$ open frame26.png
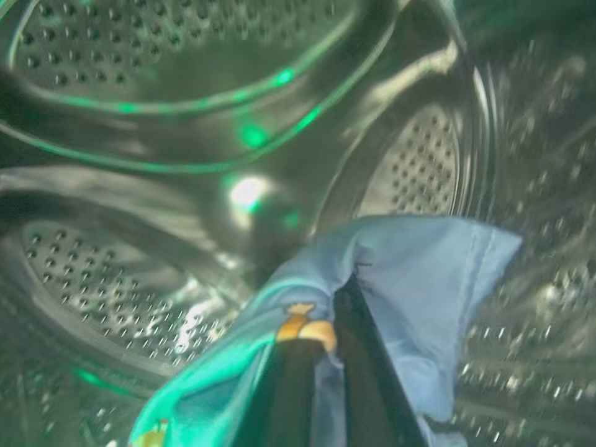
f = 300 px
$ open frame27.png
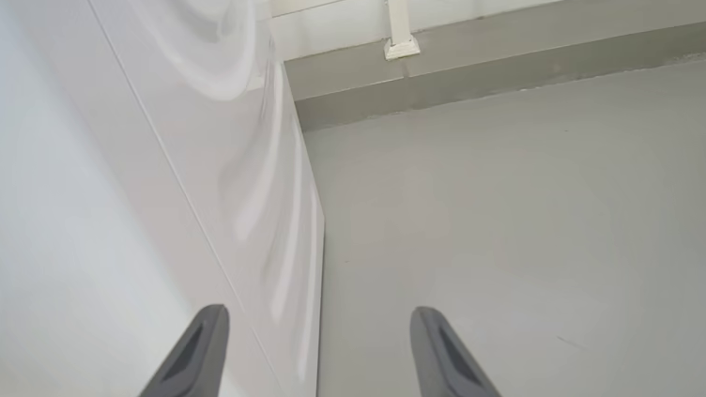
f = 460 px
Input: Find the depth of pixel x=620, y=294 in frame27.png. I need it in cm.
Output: 56.7
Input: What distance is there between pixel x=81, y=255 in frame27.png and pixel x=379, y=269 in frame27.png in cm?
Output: 49.5
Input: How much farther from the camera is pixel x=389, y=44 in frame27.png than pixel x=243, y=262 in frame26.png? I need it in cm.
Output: 81.3
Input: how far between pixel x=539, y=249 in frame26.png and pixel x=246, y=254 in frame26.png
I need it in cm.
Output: 28.4
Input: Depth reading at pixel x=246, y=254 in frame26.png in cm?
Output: 30.5
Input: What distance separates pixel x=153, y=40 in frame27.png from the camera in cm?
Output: 25.5
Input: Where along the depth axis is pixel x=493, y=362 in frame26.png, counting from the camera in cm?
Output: 26.5
